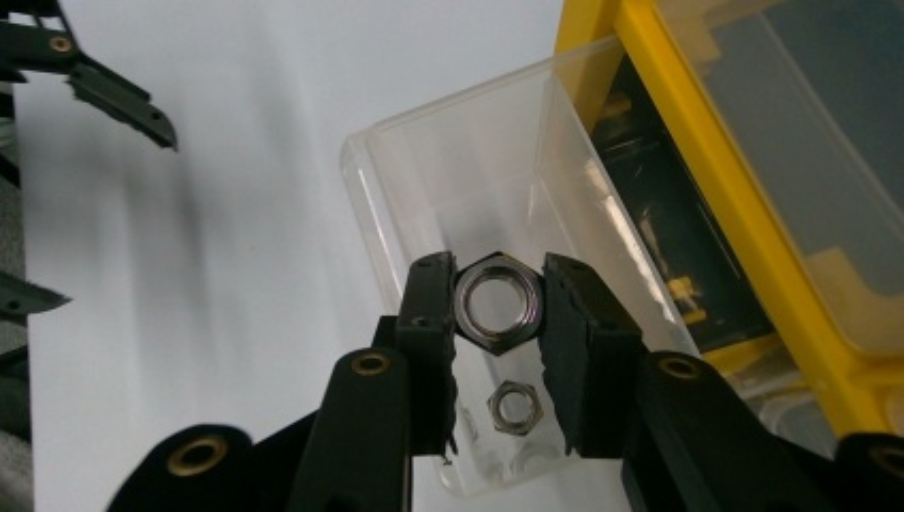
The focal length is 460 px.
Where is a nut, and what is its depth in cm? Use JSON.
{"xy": [517, 427], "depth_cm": 18.3}
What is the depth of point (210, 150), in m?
0.276
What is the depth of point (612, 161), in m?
0.237
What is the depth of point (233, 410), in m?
0.232
